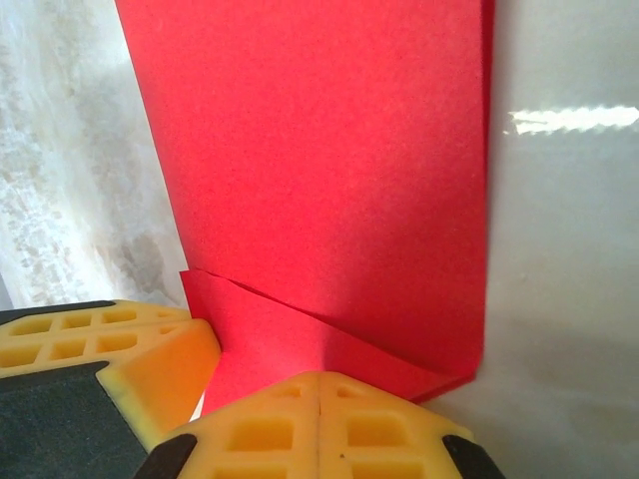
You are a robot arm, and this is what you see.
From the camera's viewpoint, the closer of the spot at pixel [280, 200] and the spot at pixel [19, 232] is the spot at pixel [280, 200].
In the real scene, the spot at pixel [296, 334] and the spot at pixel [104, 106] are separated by 10.7 cm, point to point.
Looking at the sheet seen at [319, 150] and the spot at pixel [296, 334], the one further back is the spot at pixel [296, 334].
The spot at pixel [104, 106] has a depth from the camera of 13.6 cm.
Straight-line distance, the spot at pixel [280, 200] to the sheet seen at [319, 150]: 1.7 cm.
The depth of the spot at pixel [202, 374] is 10.9 cm.
